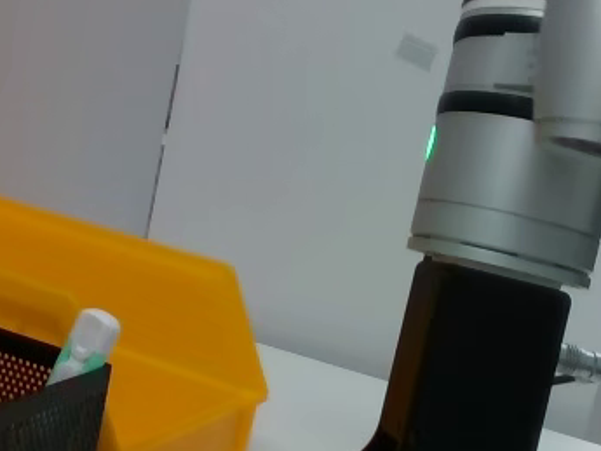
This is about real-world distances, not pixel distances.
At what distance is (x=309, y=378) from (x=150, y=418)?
26.1 cm

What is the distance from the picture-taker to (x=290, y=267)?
88.6 cm

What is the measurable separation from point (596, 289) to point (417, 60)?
0.230 meters

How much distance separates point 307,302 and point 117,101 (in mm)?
224

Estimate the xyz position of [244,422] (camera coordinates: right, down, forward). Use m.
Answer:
(-0.028, 0.099, 0.533)

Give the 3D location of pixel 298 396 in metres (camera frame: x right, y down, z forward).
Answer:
(-0.001, 0.122, 0.755)

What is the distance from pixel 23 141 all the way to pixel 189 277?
0.222m

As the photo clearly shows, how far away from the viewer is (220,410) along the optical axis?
508mm

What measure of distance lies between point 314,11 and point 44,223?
356 millimetres

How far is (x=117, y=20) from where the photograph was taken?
791mm

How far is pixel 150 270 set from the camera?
0.560 metres

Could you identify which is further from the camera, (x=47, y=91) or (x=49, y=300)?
(x=47, y=91)

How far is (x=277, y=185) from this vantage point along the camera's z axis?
882mm

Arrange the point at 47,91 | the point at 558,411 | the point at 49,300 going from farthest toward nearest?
the point at 558,411 > the point at 47,91 > the point at 49,300

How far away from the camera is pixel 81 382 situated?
14.31 inches

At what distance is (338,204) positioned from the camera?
2.856ft

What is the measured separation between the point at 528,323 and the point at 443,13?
59.7 cm

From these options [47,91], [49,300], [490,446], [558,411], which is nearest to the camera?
[490,446]

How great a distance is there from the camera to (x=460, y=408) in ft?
0.893

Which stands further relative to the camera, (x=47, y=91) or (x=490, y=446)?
(x=47, y=91)

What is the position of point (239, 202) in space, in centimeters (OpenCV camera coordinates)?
(-5.1, -1.9, 89.2)

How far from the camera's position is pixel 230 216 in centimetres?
89.5

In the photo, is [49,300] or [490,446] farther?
[49,300]
